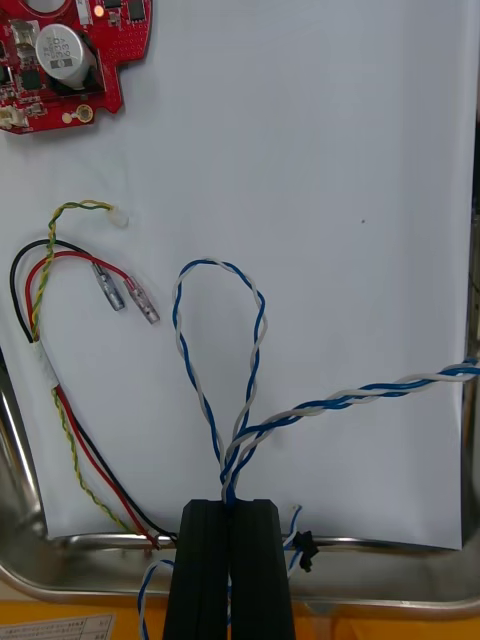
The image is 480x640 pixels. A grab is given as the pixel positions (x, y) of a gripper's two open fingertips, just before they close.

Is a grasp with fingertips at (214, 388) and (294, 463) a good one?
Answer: Yes

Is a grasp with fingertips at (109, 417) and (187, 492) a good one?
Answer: No

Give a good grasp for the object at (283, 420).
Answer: [[233, 400], [285, 460]]

